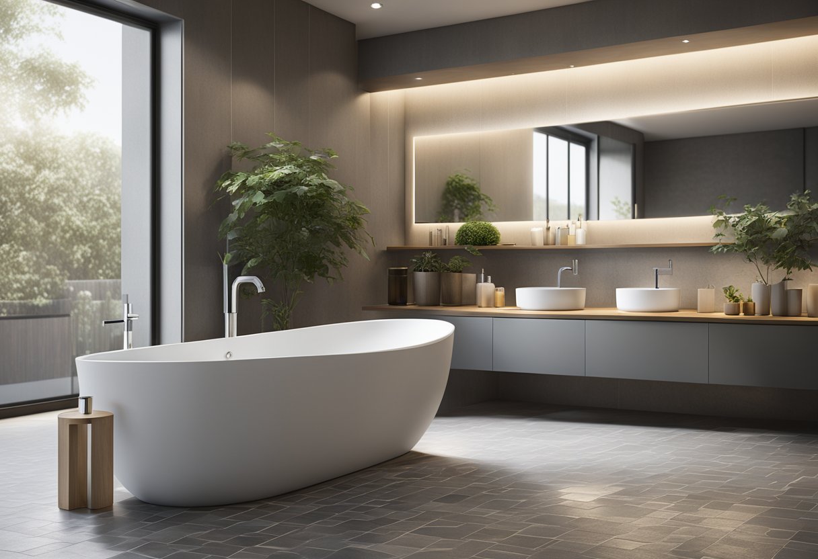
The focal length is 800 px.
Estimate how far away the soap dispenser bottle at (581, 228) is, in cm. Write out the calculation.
Endpoints: (580, 214), (580, 245)
Physical size ~ 22.5 cm
Apparent size = 245 - 214 = 31 px
Depth = focal length * physical size / apparent size = 800 * 22.5 / 31 = 580.6 cm
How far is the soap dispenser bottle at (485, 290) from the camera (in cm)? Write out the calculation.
Endpoints: (484, 269), (482, 307)
Physical size ~ 28.2 cm
Apparent size = sqrt((484 - 482)**2 + (307 - 269)**2) = 38 px
Depth = focal length * physical size / apparent size = 800 * 28.2 / 38 = 593.7 cm
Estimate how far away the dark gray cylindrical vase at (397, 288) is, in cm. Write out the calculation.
Endpoints: (398, 267), (397, 305)
Physical size ~ 29.5 cm
Apparent size = sqrt((398 - 397)**2 + (305 - 267)**2) = 38 px
Depth = focal length * physical size / apparent size = 800 * 29.5 / 38 = 621.1 cm
